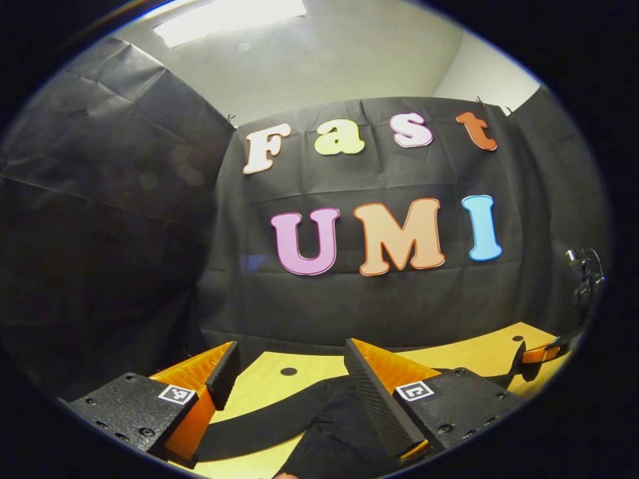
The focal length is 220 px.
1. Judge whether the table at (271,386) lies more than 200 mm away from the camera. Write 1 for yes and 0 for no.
1
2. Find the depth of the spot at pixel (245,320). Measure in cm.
84.0 cm
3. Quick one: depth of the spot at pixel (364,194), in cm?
80.8 cm
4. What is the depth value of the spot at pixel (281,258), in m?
0.861 m
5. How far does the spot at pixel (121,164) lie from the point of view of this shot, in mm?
380 mm
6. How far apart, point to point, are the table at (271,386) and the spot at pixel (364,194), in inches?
31.9 in
